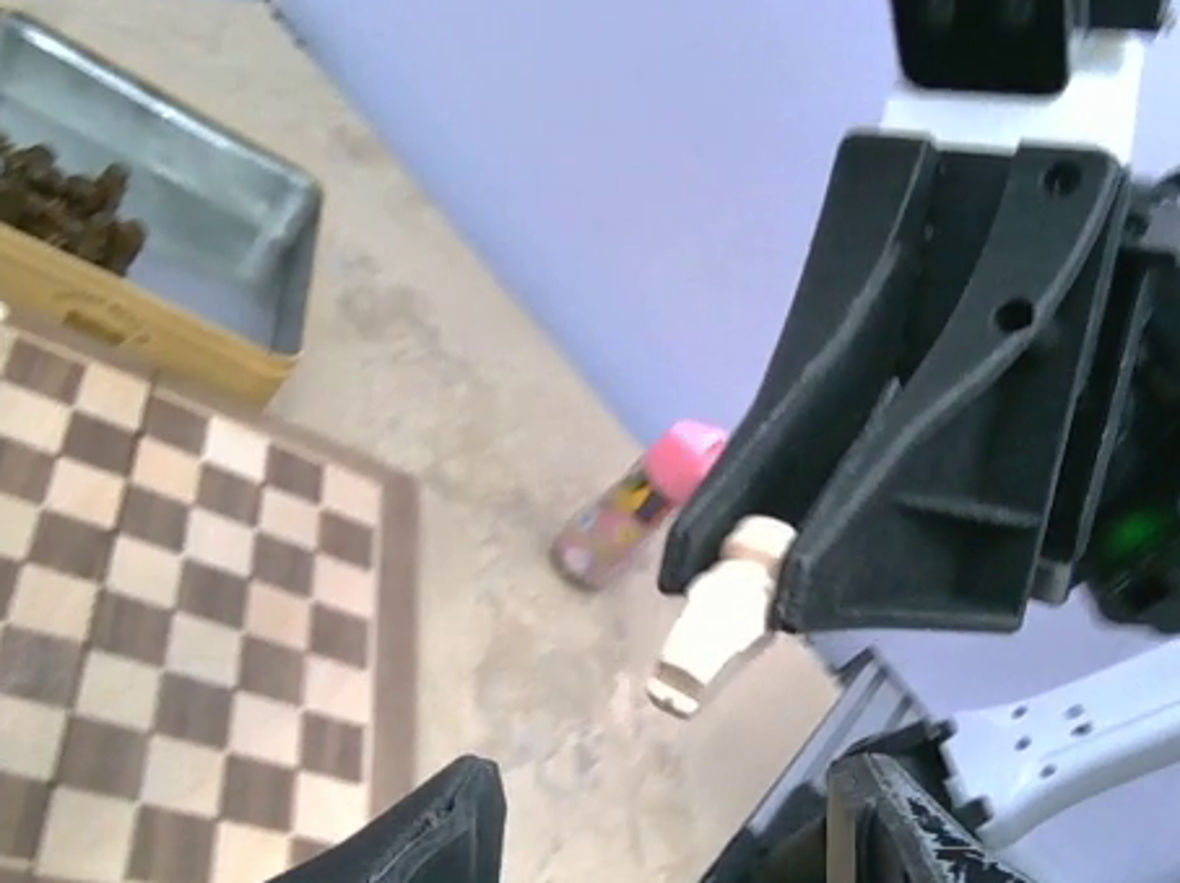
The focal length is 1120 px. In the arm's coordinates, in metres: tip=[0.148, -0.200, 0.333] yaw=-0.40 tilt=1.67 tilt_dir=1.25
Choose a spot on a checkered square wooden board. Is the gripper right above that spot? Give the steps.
Checkered square wooden board: at (141, 658)
Where the gripper would land: below the image
Offset right in the image: about -0.051 m
Offset up in the image: about 0.224 m
Image right, in the arm's axes = (cos(yaw), sin(yaw)) = (cos(-0.40), sin(-0.40)) = (0.921, -0.389)
Image up, in the arm's axes = (-sin(yaw), cos(yaw)) = (0.389, 0.921)
Move = offset right * image right + offset up * image up = -0.051 * (0.921, -0.389) + 0.224 * (0.389, 0.921) = (0.040, 0.226) m
New position = tip + move = (0.148, -0.200) + (0.040, 0.226) = (0.188, 0.026) m
Distance to move = sqrt(0.040^2 + 0.226^2) = 0.230 m
Lined up (within 0.02 m)? 0.230 >= 0.02, so no
